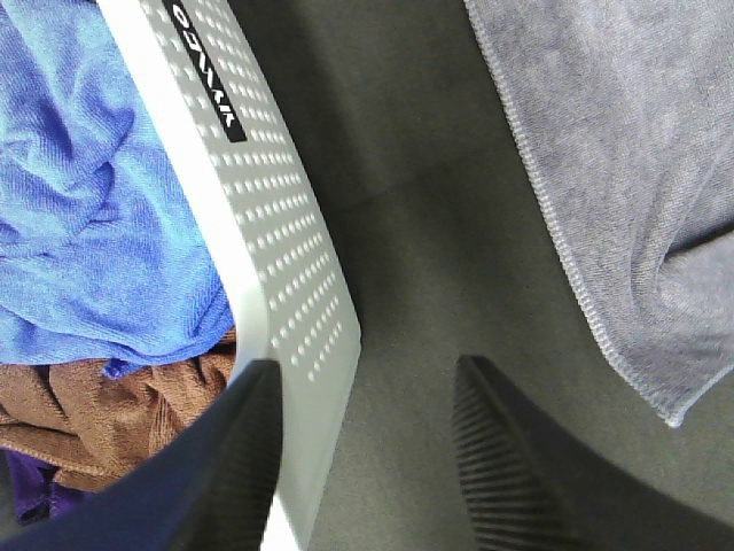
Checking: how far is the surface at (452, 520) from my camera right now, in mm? About 335 millimeters
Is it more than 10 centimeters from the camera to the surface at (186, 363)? Yes
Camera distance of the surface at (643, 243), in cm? About 29.3 centimeters
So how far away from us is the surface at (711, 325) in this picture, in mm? About 296 millimeters
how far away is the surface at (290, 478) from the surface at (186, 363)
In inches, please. About 5.8 inches
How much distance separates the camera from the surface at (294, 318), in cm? About 19.0 centimeters
